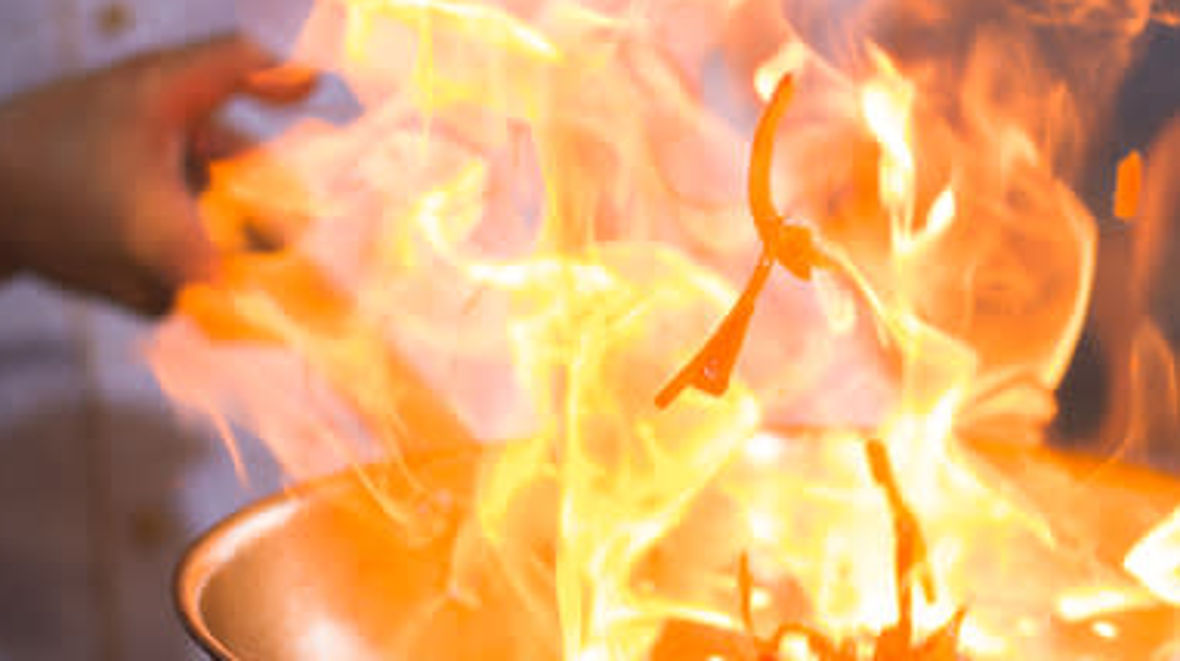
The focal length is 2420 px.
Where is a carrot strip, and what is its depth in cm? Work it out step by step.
Pixel: (770, 254)
Opposite edges: (712, 396), (789, 75)
Size in pixels = √((789 − 712)² + (396 − 75)²) = 330 px
Real size ≈ 9.0 cm
Depth = focal length × real size / size in pixels = 2420 × 9.0 / 330 = 66.0 cm
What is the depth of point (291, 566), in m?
0.640
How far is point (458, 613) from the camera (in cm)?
68.7
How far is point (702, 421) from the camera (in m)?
0.707
